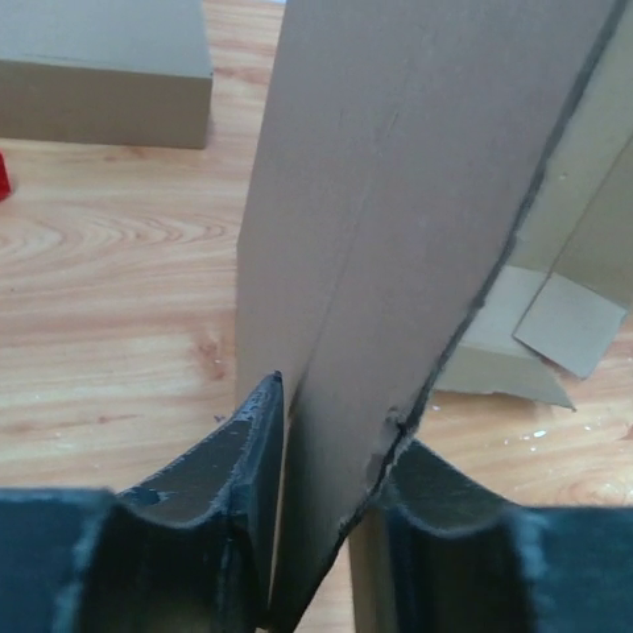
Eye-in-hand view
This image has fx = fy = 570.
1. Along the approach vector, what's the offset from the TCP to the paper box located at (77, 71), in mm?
264 millimetres
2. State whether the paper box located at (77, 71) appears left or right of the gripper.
Left
